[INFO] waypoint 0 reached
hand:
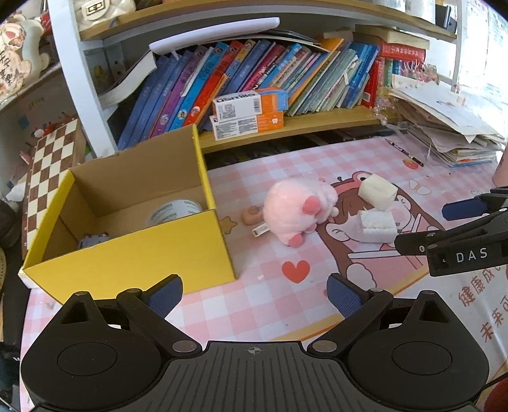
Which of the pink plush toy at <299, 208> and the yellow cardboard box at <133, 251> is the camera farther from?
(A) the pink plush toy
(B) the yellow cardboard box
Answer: (A)
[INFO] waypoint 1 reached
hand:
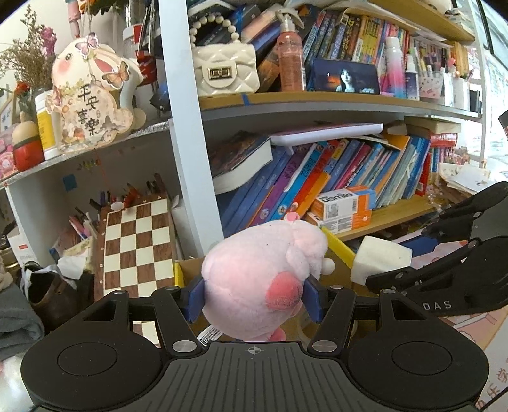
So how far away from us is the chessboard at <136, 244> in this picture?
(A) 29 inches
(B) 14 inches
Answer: (B)
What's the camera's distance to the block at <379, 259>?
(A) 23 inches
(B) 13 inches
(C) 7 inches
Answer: (C)
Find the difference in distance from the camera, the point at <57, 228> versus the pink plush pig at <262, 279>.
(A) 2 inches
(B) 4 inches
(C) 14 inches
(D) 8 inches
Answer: (C)
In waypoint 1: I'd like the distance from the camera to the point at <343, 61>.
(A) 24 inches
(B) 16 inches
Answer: (B)
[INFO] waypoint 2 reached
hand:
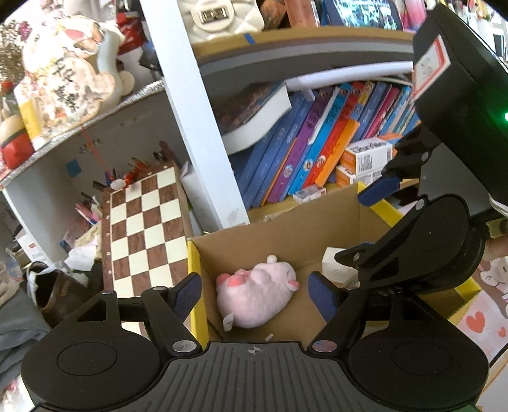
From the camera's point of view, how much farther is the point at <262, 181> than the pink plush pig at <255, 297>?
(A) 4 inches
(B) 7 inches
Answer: (B)
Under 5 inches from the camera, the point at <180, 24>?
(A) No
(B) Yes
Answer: (A)
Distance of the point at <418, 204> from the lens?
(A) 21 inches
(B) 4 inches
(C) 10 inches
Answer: (B)
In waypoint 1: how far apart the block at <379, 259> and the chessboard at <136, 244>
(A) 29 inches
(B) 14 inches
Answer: (B)
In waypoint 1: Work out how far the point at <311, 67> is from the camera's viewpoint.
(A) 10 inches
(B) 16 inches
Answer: (B)
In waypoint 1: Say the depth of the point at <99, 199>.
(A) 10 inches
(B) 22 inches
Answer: (B)
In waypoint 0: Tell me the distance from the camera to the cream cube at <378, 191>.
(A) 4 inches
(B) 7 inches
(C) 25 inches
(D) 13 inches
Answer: (D)
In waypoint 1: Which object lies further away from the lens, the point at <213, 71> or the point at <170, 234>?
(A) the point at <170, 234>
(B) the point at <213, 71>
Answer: (A)
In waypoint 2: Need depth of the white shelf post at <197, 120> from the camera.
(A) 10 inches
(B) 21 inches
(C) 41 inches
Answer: (A)
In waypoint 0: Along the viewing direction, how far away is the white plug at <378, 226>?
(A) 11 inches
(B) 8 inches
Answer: (A)
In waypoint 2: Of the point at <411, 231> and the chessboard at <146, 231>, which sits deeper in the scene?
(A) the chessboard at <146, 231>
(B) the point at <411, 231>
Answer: (A)
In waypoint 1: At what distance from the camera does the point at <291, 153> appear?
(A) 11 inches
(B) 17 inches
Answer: (B)
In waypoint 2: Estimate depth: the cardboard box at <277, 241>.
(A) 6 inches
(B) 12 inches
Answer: (B)
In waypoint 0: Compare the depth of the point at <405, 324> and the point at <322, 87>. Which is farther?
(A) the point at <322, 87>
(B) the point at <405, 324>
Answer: (A)
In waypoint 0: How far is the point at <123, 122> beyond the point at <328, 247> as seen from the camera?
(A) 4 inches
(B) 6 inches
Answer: (B)
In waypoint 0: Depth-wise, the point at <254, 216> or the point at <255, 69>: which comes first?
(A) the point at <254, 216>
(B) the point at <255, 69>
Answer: (A)
